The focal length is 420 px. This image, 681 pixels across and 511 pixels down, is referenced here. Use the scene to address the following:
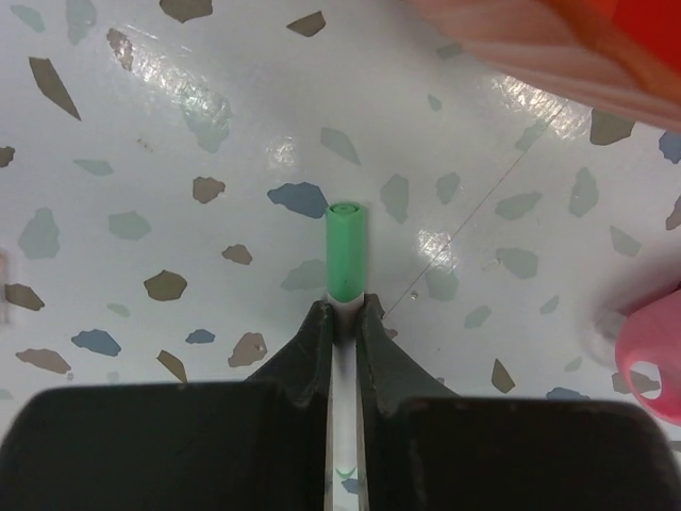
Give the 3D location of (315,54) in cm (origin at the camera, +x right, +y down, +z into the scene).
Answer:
(-0.9, -5.7, 11.5)

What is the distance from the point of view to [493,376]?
16.7cm

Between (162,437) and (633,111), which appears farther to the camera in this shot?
(633,111)

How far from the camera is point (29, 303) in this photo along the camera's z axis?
0.156 meters

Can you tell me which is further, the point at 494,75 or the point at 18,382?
the point at 18,382

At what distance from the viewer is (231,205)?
136 millimetres

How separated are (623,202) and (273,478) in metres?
0.137

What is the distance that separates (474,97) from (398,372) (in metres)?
0.081

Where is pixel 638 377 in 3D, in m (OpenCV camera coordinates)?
(0.116, 0.046, 0.165)

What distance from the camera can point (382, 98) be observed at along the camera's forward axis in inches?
4.71

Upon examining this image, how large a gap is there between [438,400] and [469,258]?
0.115m

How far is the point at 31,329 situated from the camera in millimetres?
162

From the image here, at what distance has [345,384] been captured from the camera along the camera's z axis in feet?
0.533

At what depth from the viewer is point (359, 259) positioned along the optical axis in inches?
5.36

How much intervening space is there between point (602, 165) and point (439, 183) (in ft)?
0.163

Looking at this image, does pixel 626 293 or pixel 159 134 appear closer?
pixel 159 134

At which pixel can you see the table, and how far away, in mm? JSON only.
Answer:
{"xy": [160, 160], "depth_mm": 129}

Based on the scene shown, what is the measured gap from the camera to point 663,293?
0.147 metres
